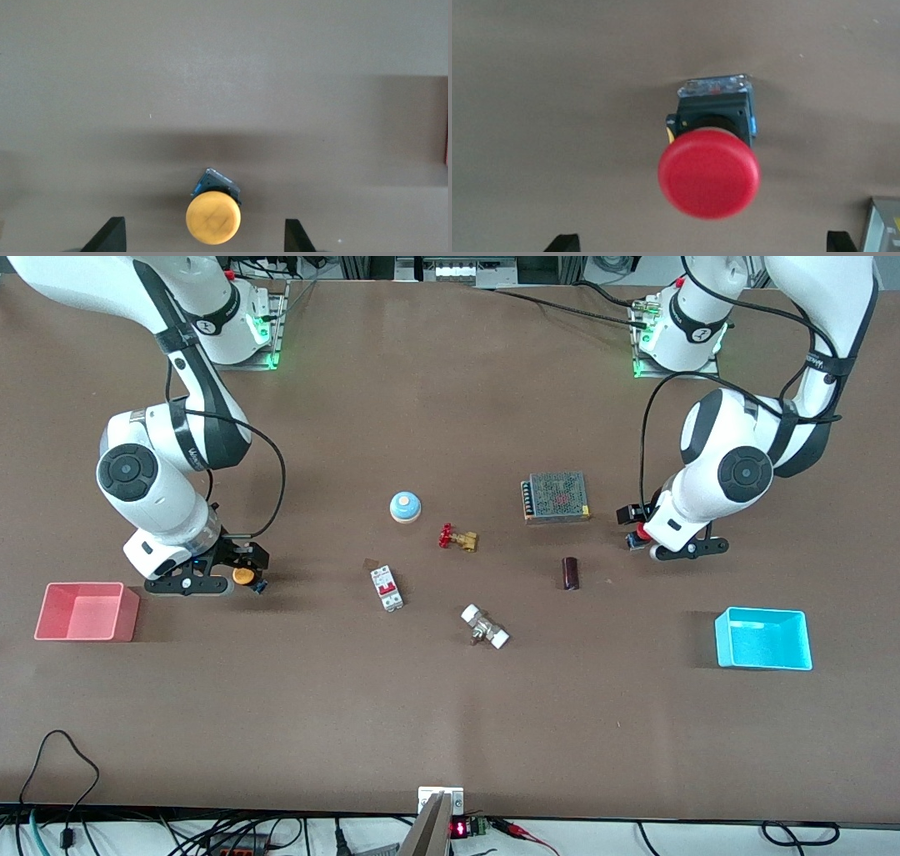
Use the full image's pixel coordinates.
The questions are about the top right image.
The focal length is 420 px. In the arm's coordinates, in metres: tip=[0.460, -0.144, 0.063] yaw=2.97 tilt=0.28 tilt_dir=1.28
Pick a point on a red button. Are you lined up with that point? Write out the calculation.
Red button: at (708, 173)
Spot straight below the gripper: (717, 147)
Offset right in the image ≈ 0.003 m
Offset up in the image ≈ 0.032 m, ignoring height (the point only appears below the landing spot because of the viewpoint)
Image right, in the arm's axes = (cos(yaw), sin(yaw)) = (cos(2.97), sin(2.97)) = (-0.985, 0.171)
Image up, in the arm's axes = (-sin(yaw), cos(yaw)) = (-0.171, -0.985)
Move = offset right × image right + offset up × image up = 0.003 × (-0.985, 0.171) + 0.032 × (-0.171, -0.985) = (-0.008, -0.031) m
Target = tip + move = (0.460, -0.144) + (-0.008, -0.031) = (0.452, -0.175) m
Distance to move = √((-0.008)² + (-0.031)²) = 0.032 m
Lined up (within 0.02 m)? 0.032 ≥ 0.02, so no
